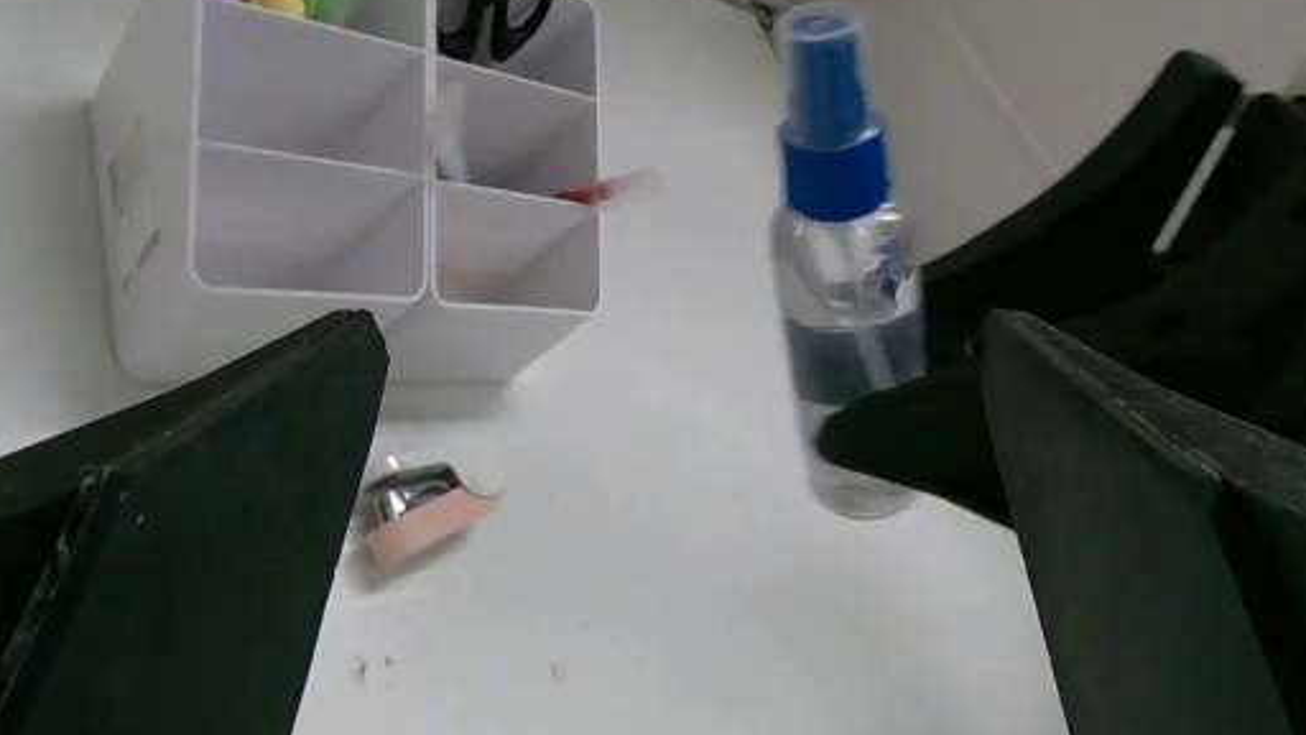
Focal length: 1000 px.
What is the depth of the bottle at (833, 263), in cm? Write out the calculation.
Physical size ≈ 2.7 cm
Edge pixels: (777, 272), (906, 253)
Size in pixels = √((906 − 777)² + (272 − 253)²) = 130 px
Distance = focal length × physical size ÷ size in pixels = 1000 × 2.7 ÷ 130 = 20.8 cm
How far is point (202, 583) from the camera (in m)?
0.098
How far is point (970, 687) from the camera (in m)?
0.622
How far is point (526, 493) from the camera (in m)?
0.472
